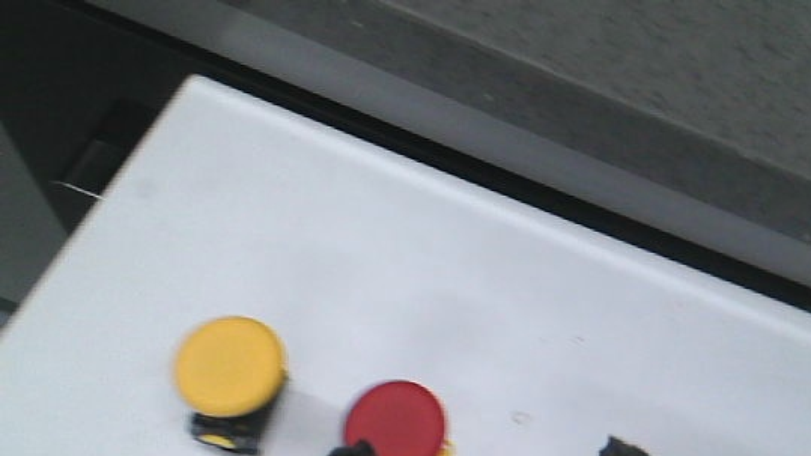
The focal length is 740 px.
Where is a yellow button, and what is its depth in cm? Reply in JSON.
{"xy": [229, 364], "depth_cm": 26.5}
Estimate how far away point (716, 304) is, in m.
0.401
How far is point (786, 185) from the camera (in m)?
0.329
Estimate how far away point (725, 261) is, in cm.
41.0
